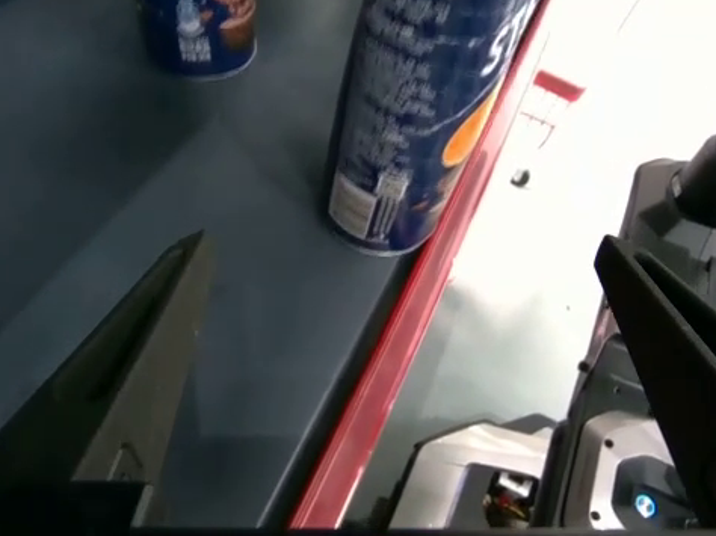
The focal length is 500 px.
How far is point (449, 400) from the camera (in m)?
1.173
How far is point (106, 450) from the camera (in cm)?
7.4
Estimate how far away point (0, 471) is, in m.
0.066
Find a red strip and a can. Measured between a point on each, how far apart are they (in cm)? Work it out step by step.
Red strip: at (319, 512), depth ≈ 19.6 cm
Can: at (437, 38), depth ≈ 16.6 cm
Gap across the image ≈ 17.8 cm
Depth gap = 19.6 - 16.6 = 3.0 cm
Distance = sqrt(gap across the image^2 + depth gap^2) = sqrt(17.8^2 + 3.0^2) = 18.1 cm
